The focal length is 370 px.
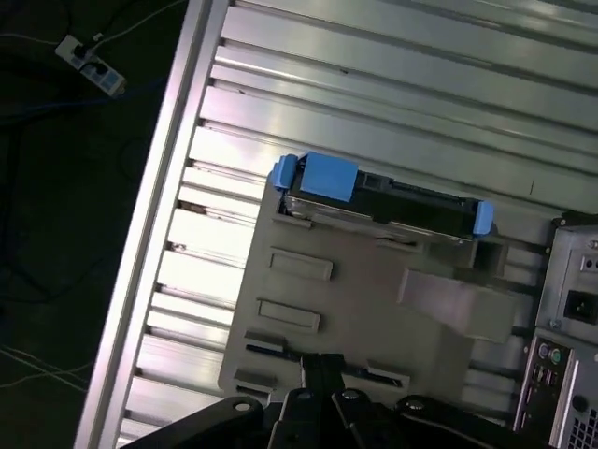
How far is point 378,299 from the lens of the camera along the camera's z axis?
0.333 metres

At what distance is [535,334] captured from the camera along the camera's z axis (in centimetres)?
32.8

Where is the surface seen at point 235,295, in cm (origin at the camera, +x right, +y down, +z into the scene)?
(-5.6, 6.1, 34.1)

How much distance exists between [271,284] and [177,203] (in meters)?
0.116

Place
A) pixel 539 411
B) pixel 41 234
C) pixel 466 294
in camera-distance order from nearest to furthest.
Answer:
1. pixel 466 294
2. pixel 539 411
3. pixel 41 234

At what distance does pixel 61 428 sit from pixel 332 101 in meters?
1.308

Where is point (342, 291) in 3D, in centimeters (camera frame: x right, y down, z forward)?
(4.1, 5.6, 33.2)

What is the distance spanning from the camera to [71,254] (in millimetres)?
1128

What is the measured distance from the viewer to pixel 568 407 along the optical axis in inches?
11.01

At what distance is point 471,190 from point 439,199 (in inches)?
7.10

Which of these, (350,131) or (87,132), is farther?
(87,132)

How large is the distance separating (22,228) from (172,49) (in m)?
0.721

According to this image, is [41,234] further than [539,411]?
Yes

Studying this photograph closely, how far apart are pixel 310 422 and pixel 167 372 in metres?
0.282

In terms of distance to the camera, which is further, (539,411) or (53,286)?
(53,286)

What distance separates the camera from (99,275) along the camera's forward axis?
1.129 m

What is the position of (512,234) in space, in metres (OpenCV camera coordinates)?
(0.200, 0.005, 0.342)

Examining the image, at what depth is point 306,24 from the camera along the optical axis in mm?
350

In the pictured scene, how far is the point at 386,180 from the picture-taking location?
0.190 m

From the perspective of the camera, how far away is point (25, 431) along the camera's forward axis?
1.123m

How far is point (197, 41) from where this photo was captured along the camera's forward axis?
1.148 ft

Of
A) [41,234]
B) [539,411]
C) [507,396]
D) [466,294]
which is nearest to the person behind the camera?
[466,294]

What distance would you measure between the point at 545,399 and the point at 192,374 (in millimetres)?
302
